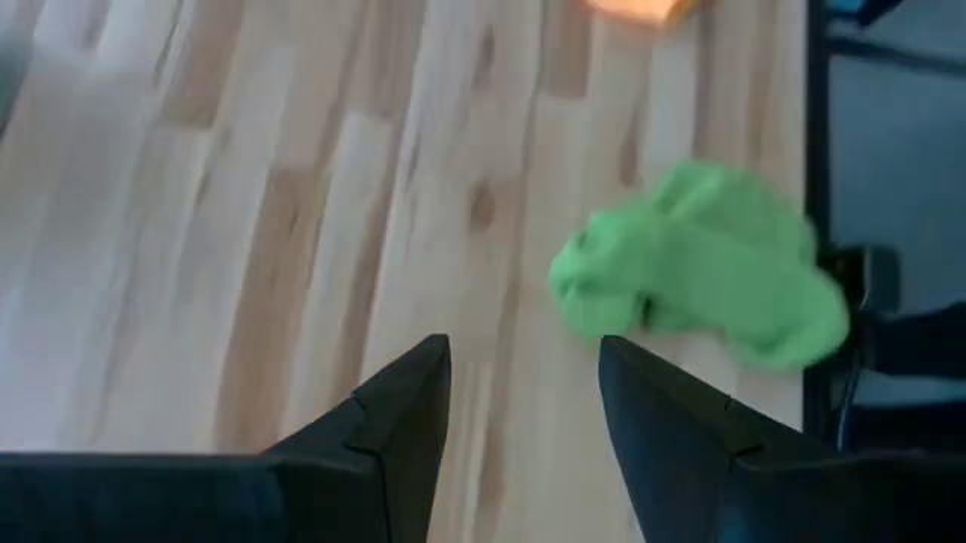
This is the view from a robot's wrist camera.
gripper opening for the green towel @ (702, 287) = 4.4 in.
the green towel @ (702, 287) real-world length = 7.7 in.
